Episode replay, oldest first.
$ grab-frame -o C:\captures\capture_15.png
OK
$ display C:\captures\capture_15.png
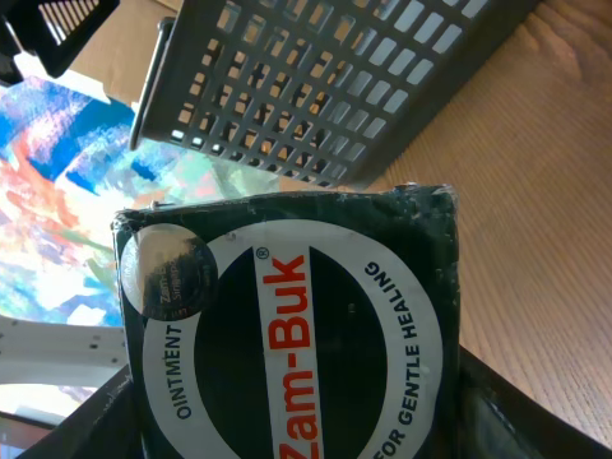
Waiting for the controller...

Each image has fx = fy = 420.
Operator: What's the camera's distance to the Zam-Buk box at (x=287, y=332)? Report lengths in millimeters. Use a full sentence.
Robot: The Zam-Buk box at (x=287, y=332) appears at a camera distance of 70 mm.
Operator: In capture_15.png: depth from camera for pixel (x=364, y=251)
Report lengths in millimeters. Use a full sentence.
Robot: Pixel (x=364, y=251) appears at a camera distance of 69 mm.
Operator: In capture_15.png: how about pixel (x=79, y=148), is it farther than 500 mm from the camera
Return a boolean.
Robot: true
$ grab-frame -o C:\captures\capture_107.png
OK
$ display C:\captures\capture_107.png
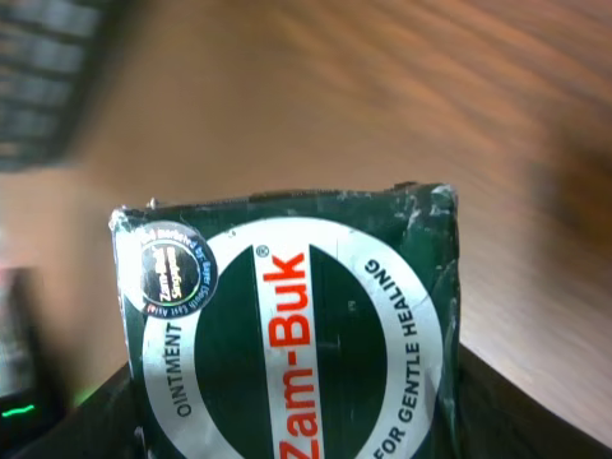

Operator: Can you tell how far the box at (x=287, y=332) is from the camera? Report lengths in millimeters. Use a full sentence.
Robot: Along the camera's viewing axis, the box at (x=287, y=332) is 71 mm out.
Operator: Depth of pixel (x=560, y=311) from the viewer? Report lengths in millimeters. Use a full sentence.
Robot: The image puts pixel (x=560, y=311) at a depth of 149 mm.
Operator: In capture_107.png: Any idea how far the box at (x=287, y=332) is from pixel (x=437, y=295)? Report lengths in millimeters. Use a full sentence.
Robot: The estimated distance from pixel (x=437, y=295) to the box at (x=287, y=332) is 26 mm.
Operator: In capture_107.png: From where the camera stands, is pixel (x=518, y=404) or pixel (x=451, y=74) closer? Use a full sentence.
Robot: Of pixel (x=518, y=404) and pixel (x=451, y=74), the lower depth value goes to pixel (x=518, y=404).
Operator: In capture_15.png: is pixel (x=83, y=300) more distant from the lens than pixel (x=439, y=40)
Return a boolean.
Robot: true
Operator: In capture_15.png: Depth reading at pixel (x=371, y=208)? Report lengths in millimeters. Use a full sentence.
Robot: Pixel (x=371, y=208) is at a depth of 68 mm.
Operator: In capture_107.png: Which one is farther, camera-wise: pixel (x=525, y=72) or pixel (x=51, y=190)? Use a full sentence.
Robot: Out of pixel (x=525, y=72) and pixel (x=51, y=190), the one further from the camera is pixel (x=51, y=190).
